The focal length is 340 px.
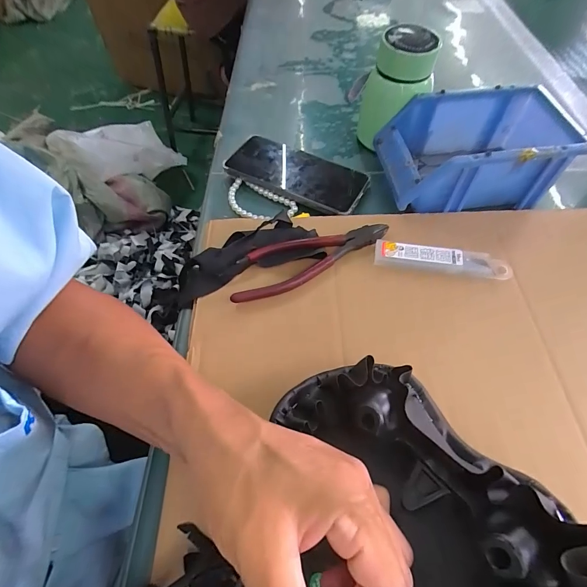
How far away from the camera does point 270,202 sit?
39.8cm

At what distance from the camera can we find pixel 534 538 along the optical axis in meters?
0.15

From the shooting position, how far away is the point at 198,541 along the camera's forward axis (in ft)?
0.71

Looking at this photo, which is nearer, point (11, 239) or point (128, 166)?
point (11, 239)

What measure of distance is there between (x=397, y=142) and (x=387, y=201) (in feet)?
0.23

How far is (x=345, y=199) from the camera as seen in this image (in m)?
0.38

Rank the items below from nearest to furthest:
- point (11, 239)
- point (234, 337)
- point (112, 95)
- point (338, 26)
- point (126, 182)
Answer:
point (11, 239), point (234, 337), point (338, 26), point (126, 182), point (112, 95)

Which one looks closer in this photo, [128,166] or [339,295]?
[339,295]

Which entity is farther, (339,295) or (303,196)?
(303,196)

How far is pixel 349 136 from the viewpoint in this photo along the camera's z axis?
47.7 centimetres

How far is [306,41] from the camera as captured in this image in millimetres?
655

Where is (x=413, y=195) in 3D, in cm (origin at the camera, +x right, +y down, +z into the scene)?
(12.3, -10.1, 34.8)

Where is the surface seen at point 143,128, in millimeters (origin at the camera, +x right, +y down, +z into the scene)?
(-765, -840, 1731)

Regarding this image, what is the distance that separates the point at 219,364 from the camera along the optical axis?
285 millimetres

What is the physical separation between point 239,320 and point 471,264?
0.723 ft

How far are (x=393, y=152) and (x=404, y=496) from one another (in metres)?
0.34

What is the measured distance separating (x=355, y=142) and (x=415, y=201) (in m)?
0.17

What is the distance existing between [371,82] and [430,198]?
0.598ft

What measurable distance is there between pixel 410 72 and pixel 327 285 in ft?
0.85

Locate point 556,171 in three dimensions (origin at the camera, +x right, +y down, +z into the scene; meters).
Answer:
(0.265, -0.123, 0.343)

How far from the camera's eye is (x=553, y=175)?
34.7cm

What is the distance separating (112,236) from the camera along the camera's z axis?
1.24 metres

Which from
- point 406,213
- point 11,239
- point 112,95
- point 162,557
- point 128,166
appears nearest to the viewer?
point 11,239
